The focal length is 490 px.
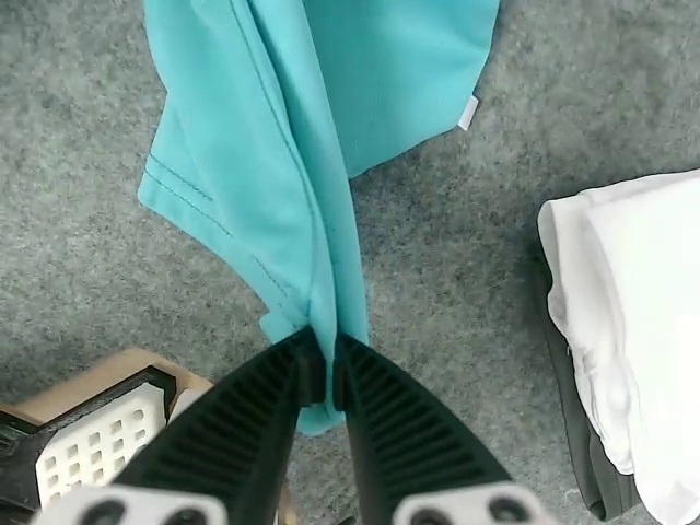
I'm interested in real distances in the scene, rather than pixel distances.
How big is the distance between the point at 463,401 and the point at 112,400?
0.169 metres

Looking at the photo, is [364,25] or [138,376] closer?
[364,25]

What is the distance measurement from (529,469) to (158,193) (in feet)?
0.775

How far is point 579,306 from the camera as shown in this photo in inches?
8.08

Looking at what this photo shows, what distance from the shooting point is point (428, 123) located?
22.0 centimetres

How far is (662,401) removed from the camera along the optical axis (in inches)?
8.27

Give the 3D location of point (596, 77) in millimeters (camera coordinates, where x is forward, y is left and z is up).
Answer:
(225, -107, 85)

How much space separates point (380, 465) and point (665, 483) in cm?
19.3

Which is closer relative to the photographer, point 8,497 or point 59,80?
point 59,80

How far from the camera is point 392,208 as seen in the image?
0.227 meters

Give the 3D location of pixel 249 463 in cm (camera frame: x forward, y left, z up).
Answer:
(8.8, 2.0, -3.5)

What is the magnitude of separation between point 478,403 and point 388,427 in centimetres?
17.2

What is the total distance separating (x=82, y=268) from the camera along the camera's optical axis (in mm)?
215

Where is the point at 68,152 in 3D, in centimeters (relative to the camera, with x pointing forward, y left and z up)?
(20.4, 12.0, 4.5)

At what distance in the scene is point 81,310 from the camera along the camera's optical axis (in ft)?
0.719

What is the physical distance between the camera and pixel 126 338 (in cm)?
22.4

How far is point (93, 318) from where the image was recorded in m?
0.221

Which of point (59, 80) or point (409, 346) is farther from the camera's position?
point (409, 346)

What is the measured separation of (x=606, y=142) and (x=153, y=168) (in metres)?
0.205

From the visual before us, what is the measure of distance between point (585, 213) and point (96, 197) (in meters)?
0.204

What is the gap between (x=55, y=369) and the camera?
22.4 centimetres
